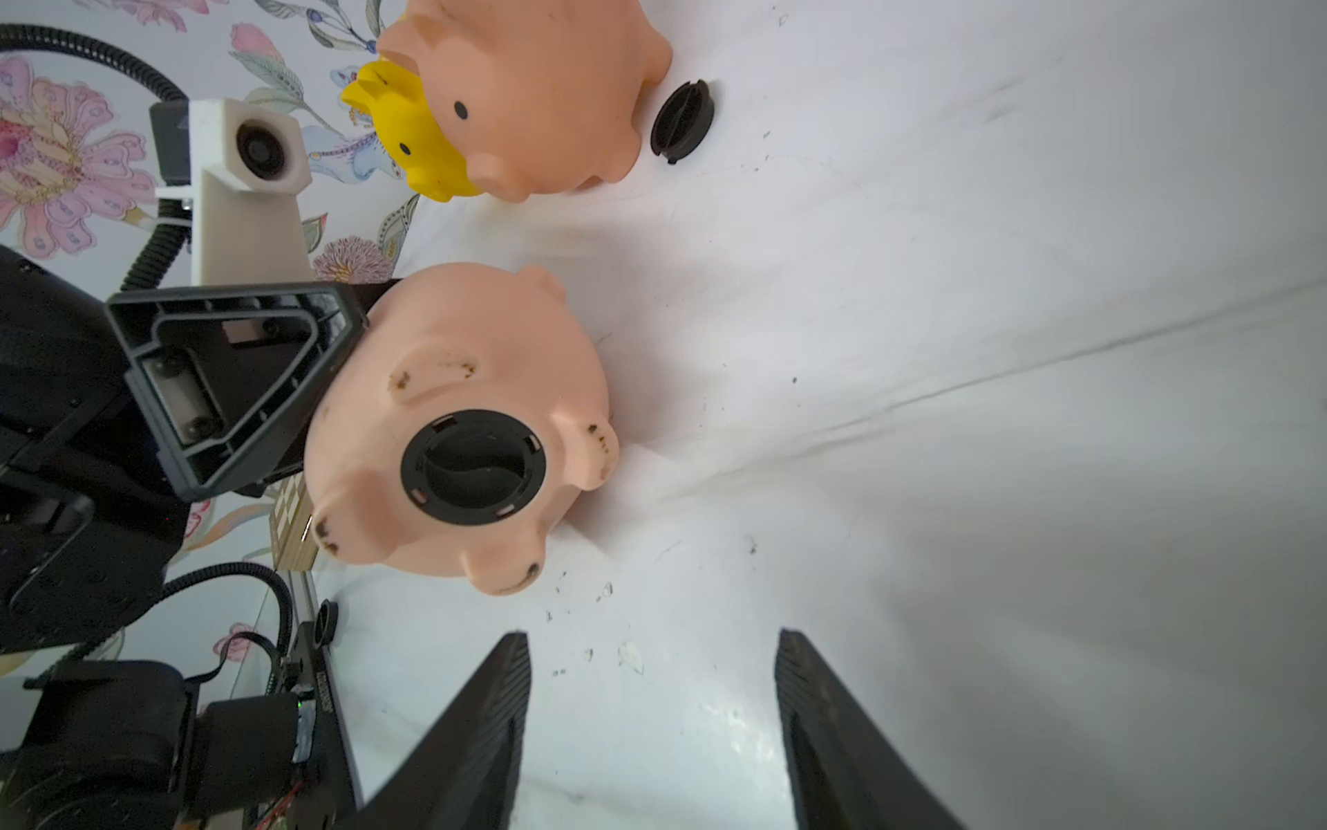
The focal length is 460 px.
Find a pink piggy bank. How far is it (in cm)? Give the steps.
Location: (463, 436)
Opposite edges: (433, 575), (502, 271)
Size in pixels = sqrt((502 - 433)^2 + (575 - 271)^2) = 312 px
True size: about 9.9 cm
Distance = focal length * true size / size in pixels = 460 * 9.9 / 312 = 14.6 cm
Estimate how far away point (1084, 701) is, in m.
0.089
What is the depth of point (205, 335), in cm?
14.7
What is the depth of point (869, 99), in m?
0.154
